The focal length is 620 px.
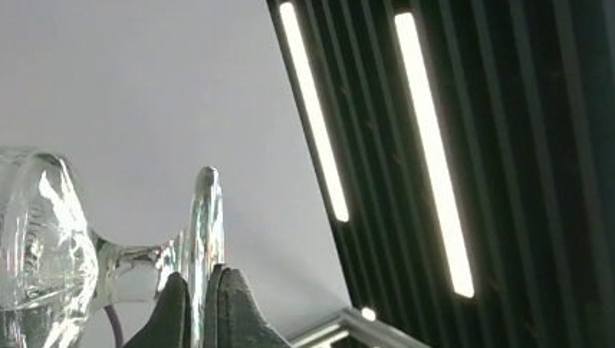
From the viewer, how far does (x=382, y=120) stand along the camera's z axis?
2.768 meters

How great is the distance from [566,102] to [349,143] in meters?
1.225

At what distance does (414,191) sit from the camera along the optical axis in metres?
2.777

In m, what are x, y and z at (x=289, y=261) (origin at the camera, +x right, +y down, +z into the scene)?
(-0.032, 0.139, 0.998)

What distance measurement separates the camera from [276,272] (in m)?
0.989

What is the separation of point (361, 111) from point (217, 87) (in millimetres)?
2018

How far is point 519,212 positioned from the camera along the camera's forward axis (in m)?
2.276

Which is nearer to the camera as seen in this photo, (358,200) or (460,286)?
(460,286)

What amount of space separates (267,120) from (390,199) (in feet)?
6.774

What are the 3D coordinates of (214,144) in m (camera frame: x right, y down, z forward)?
(-0.140, -0.043, 0.916)

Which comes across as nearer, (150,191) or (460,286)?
(150,191)

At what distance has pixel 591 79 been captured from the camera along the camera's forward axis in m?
1.858

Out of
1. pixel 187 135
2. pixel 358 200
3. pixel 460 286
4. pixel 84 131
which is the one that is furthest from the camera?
pixel 358 200

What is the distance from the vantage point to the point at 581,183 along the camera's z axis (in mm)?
2044

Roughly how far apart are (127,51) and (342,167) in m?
2.417

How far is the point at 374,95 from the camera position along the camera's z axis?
275.6cm

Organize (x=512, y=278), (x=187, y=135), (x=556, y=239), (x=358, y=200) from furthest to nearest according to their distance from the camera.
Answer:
(x=358, y=200) → (x=512, y=278) → (x=556, y=239) → (x=187, y=135)

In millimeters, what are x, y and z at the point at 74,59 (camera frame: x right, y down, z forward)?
(-318, -156, 812)

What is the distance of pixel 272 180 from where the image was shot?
3.168ft

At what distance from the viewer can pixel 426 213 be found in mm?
2765

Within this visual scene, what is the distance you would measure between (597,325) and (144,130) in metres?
1.838

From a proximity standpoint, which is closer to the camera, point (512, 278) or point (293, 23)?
point (512, 278)

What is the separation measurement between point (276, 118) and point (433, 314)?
2254 mm
